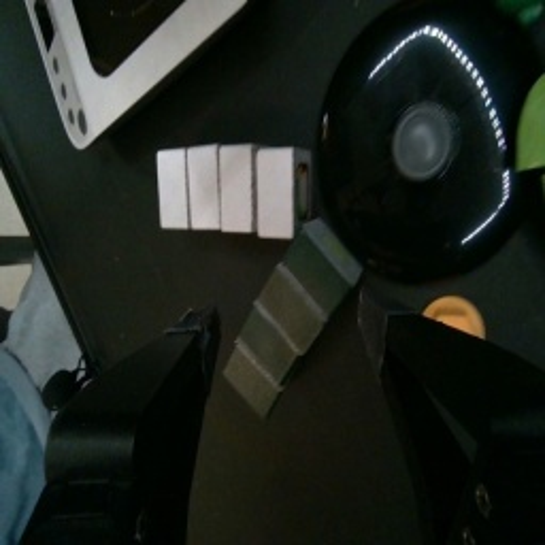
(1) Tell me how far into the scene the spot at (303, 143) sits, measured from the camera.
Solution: Around 7.9in.
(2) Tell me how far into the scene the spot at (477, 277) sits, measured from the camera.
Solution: Around 6.9in.
